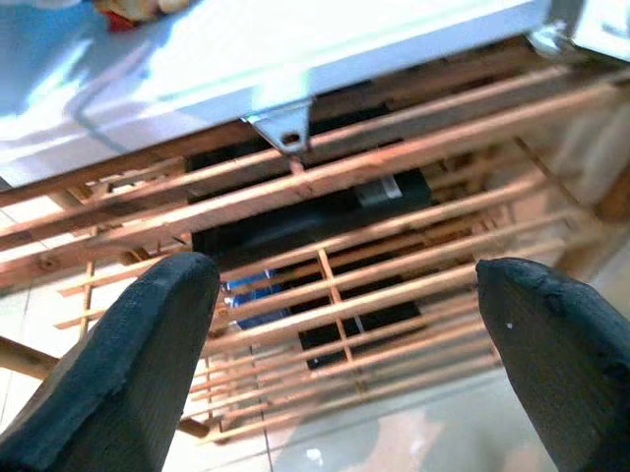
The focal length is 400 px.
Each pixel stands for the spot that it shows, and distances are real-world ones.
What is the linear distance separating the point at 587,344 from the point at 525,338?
1.8 centimetres

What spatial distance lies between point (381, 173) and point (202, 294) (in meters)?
0.19

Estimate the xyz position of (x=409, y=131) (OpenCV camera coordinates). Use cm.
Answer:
(6.5, -6.8, 26.9)

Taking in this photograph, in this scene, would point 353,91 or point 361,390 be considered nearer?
point 353,91

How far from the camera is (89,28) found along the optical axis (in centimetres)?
28.4

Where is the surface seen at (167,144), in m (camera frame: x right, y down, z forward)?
(-0.100, -0.060, 0.271)

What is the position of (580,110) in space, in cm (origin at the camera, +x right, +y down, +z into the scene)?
(17.7, -8.0, 26.1)

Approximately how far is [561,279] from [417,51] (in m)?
0.22

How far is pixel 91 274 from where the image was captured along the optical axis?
0.51m

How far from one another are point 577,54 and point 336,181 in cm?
17.3

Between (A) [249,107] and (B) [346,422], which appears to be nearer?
(A) [249,107]

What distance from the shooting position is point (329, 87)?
0.843ft

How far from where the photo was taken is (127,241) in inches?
10.29

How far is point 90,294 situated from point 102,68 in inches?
13.09

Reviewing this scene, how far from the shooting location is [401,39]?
0.24 m

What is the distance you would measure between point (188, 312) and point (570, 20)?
27.8 centimetres

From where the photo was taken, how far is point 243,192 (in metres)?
0.26

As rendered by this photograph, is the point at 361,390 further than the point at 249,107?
Yes

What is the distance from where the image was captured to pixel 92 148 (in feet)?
0.84

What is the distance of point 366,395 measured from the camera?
2.512ft

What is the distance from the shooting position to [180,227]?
264 mm
